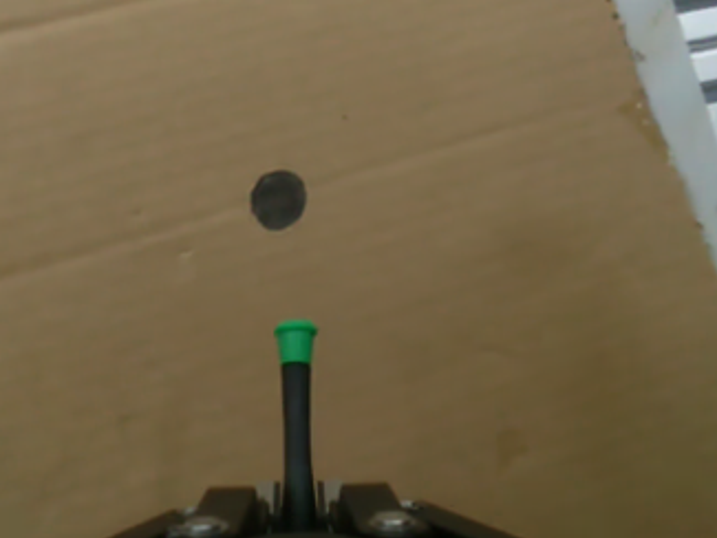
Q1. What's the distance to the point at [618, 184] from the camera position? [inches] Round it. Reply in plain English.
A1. The point at [618, 184] lies at roughly 15 in from the camera.

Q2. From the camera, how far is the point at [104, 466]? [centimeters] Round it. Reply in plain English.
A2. The range from the camera to the point at [104, 466] is 34 cm.

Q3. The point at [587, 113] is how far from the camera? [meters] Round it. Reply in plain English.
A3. The point at [587, 113] has a depth from the camera of 0.40 m.

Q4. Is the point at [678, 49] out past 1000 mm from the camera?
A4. No.

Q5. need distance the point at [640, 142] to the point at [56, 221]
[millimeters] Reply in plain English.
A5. A string stretched from the point at [640, 142] to the point at [56, 221] would measure 227 mm.

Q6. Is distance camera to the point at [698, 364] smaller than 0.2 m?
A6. No.

